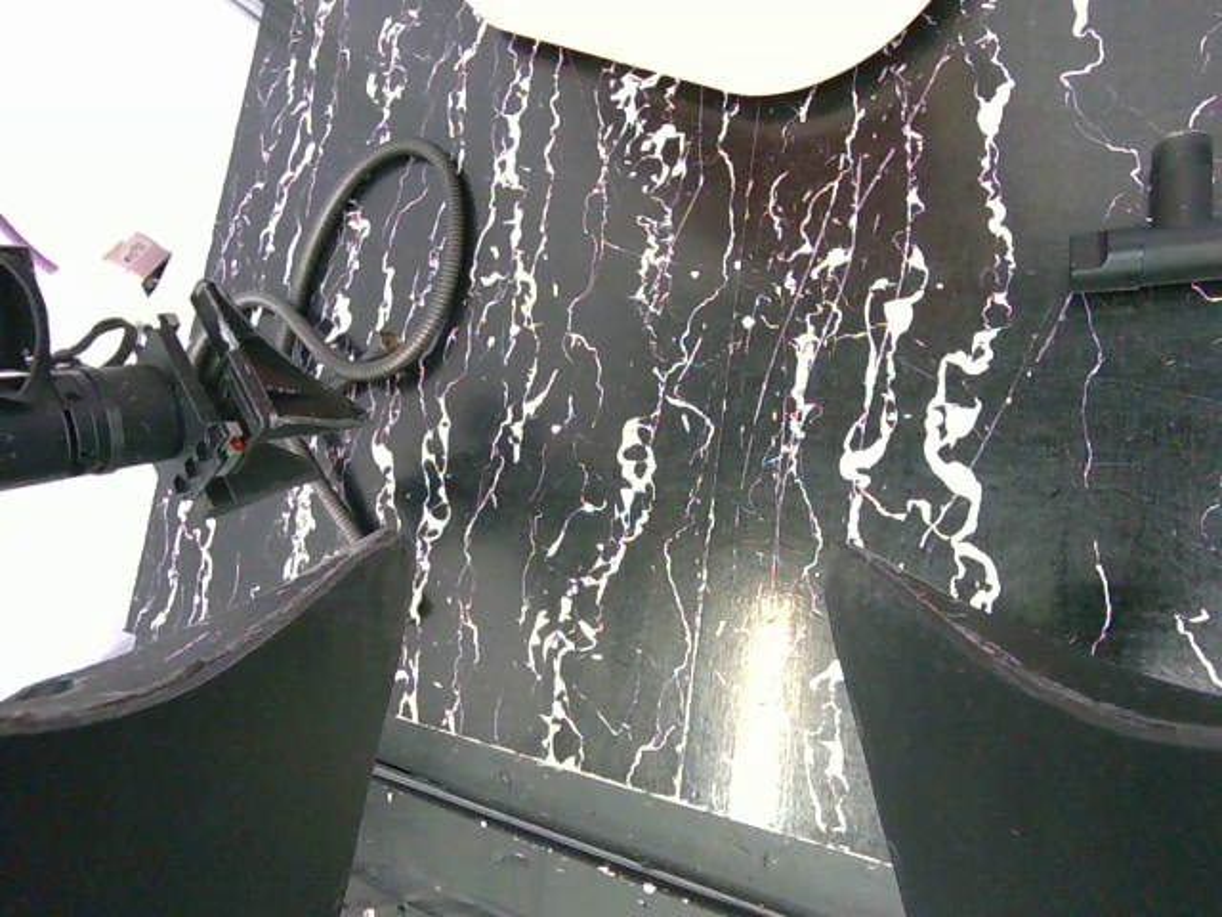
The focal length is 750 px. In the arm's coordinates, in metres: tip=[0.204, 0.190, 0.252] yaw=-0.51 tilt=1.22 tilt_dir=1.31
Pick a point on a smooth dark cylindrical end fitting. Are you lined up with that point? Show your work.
Smooth dark cylindrical end fitting: at (1180, 163)
Where the gripper would land, going straight down: (906, 622)
Error right in the image ≈ 0.132 m
Error up in the image ≈ 0.177 m
Image right, in the arm's axes = (cos(yaw), sin(yaw)) = (cos(-0.51), sin(-0.51)) = (0.873, -0.488)
Image up, in the arm's axes = (-sin(yaw), cos(yaw)) = (0.488, 0.873)
Move = error right × image right + error up × image up = 0.132 × (0.873, -0.488) + 0.177 × (0.488, 0.873) = (0.202, 0.090) m
New position = tip + move = (0.204, 0.190) + (0.202, 0.090) = (0.406, 0.280) m
Length of the move = √(0.202² + 0.090²) = 0.221 m
Lined up (within 0.02 m)? 0.221 ≥ 0.02, so no
